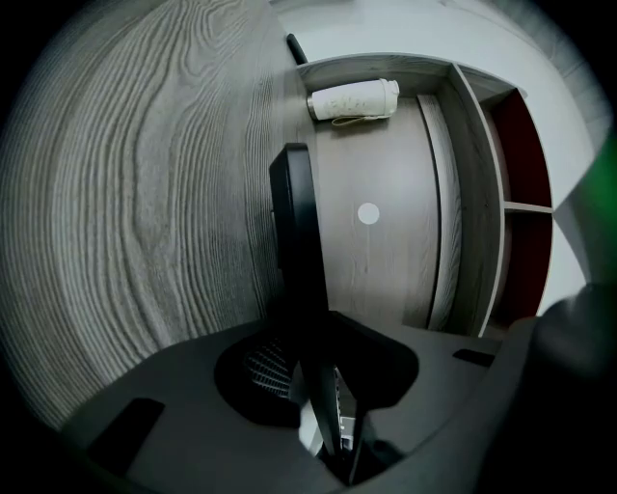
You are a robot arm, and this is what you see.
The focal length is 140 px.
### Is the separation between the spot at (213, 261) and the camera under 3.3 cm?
no

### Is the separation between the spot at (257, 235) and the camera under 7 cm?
no

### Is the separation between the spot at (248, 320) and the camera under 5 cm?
no

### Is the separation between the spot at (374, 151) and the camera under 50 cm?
yes

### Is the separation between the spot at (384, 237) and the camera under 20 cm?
no

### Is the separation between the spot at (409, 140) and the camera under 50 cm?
yes

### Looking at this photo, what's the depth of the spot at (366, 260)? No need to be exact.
33 cm

